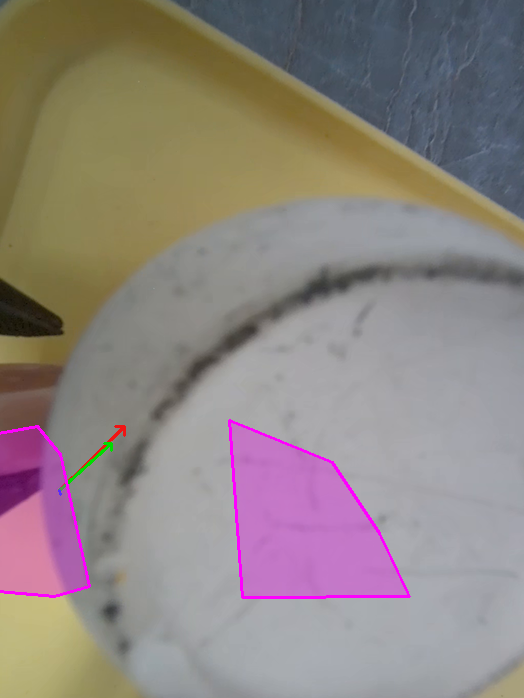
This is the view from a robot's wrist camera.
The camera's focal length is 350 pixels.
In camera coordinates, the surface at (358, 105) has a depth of 13.4 cm.
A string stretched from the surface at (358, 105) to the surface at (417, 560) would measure 14.2 cm.
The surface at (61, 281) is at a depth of 11.3 cm.
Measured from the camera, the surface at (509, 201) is 15.2 cm away.
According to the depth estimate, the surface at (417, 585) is 4.9 cm from the camera.
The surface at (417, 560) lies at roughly 4.9 cm from the camera.
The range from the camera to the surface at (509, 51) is 14.5 cm.
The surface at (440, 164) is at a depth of 14.3 cm.
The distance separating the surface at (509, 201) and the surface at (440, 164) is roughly 3.2 cm.
